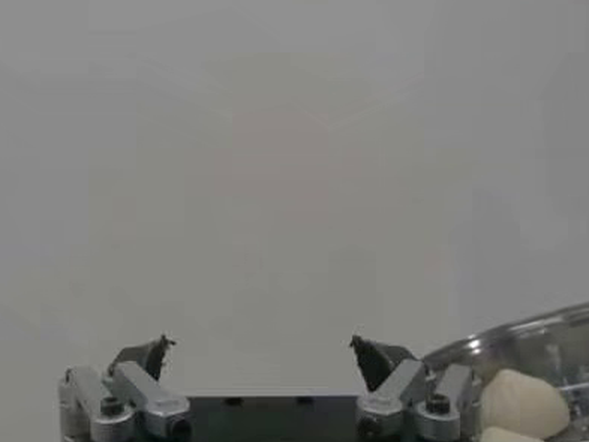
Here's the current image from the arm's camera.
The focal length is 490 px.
What's the depth to the baozi at <520, 402>? -> 45.0 centimeters.
How long would a straight line from pixel <411, 68> to the baozi at <520, 402> be? -> 43.0 centimeters.
between pixel <222, 369> and pixel <418, 35> which is further from camera -> Pixel <418, 35>.
What's the camera depth reading for pixel <75, 159>? -> 55.1 centimeters.
Guess how far pixel <93, 147> is from the lens. -> 55.7 centimeters.
Is the distance from the camera to pixel <411, 68> smaller than the distance from the camera to pixel <33, 83>? Write 1 for yes and 0 for no. -> 0
Would you say pixel <484, 420> lies more than 80 centimeters from where the camera is? Write 1 for yes and 0 for no. -> 0
